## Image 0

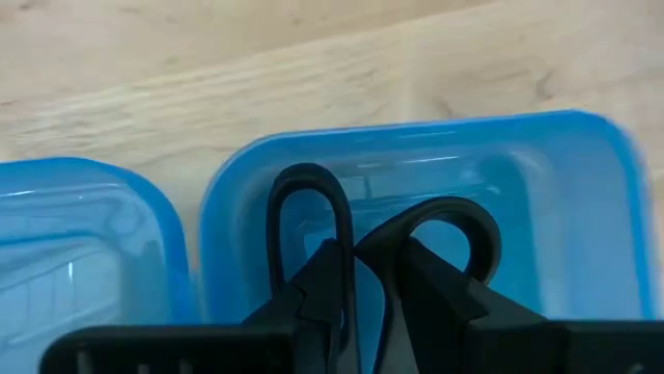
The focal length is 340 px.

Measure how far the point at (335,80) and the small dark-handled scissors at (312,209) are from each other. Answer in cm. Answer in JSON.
{"estimate_cm": 4.7}
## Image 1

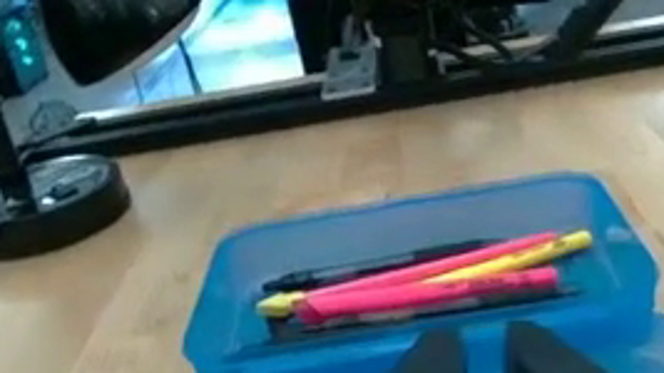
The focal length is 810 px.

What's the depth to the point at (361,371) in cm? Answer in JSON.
{"estimate_cm": 35.6}
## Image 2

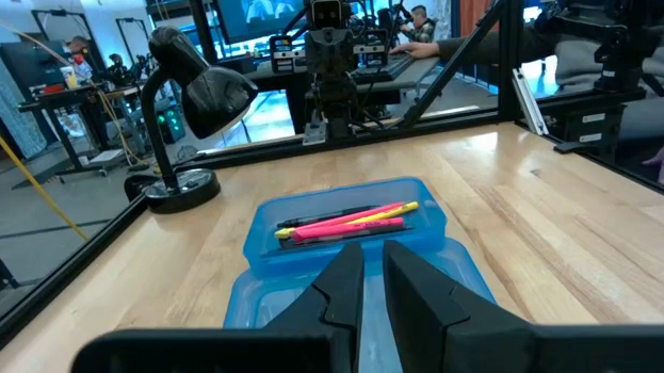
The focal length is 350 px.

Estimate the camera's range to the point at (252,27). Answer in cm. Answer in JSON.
{"estimate_cm": 121.1}
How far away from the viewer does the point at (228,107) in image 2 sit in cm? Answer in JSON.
{"estimate_cm": 56.2}
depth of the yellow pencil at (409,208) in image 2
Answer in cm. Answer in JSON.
{"estimate_cm": 42.3}
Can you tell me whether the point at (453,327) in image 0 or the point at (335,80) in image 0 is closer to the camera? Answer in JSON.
{"estimate": "point at (453,327) in image 0"}
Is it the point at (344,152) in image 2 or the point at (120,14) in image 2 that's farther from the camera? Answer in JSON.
{"estimate": "point at (120,14) in image 2"}
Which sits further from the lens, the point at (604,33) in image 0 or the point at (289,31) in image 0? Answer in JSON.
{"estimate": "point at (604,33) in image 0"}
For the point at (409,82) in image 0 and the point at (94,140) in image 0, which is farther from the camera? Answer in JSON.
{"estimate": "point at (409,82) in image 0"}
